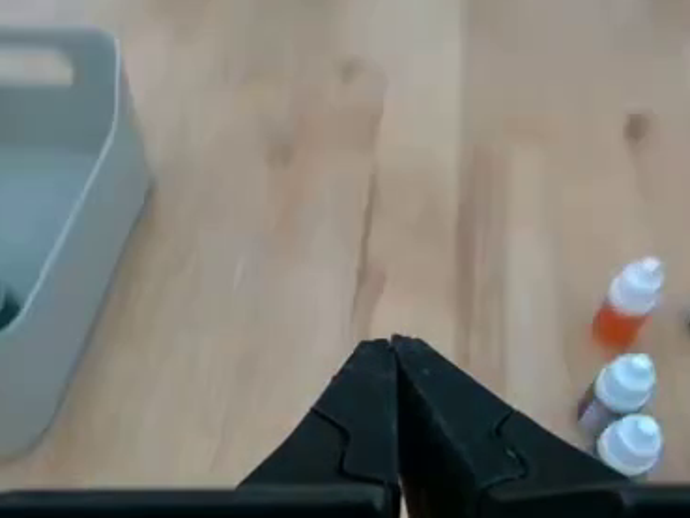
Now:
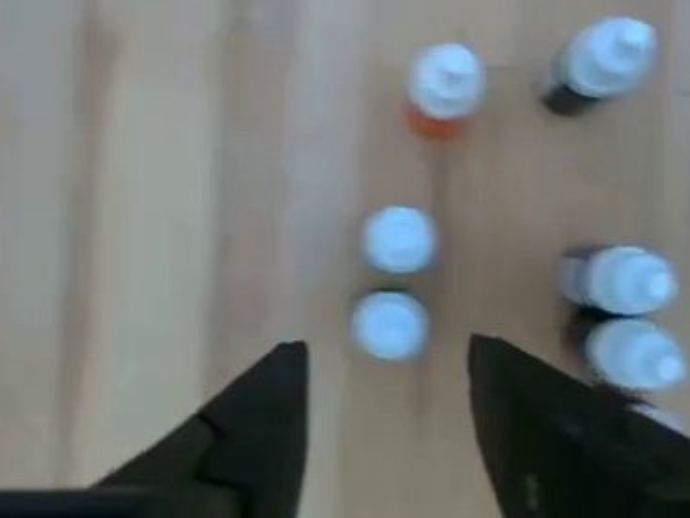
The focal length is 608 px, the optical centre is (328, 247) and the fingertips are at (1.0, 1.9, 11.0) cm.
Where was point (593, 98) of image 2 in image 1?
out of view
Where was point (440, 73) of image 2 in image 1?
[638, 272]
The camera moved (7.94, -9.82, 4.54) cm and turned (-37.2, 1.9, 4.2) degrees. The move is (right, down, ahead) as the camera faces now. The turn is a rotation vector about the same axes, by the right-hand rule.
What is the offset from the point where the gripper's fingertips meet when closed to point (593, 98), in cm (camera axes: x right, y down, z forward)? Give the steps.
In image 1: out of view, so can't triangulate
Depth by eye ≈ 16.2 cm
Right of the camera = (x - centre x) * depth / focal length = (593 - 328) * 16.2 / 608 = 7.1 cm
Down from the camera = (y - centre y) * depth / focal length = (98 - 247) * 16.2 / 608 = -4.0 cm
Offset = (right, down, depth) - fingertips = (7.1, -4.0, 16.2) - (1.0, 1.9, 11.0) = (6.1, -5.9, 5.2) cm
Between the fingers? no
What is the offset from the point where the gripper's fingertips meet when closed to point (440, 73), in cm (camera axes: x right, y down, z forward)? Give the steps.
In image 1: (638, 272)
Lens distortion: small
Corrected for the turn = (638, 272) rotated by (37.2, -1.9, -4.2) degrees = (665, -203)
Disparity in y = -203 - 73 = -276 px
Pixels from centre = -203 - 247 = -450 px
Depth = (focal length * move down - pixels from centre * move ahead) / disparity = (608 * (-9.82) - (-450) * 4.54) / (-276) = (-5970.56 - (-2043)) / (-276) = -3927.56 / (-276) = 14.2 cm
Right of the camera = (x - centre x) * depth / focal length = (440 - 328) * 14.2 / 608 = 2.6 cm
Down from the camera = (y - centre y) * depth / focal length = (73 - 247) * 14.2 / 608 = -4.1 cm
Offset = (right, down, depth) - fingertips = (2.6, -4.1, 14.2) - (1.0, 1.9, 11.0) = (1.6, -6.0, 3.2) cm
Between the fingers? no
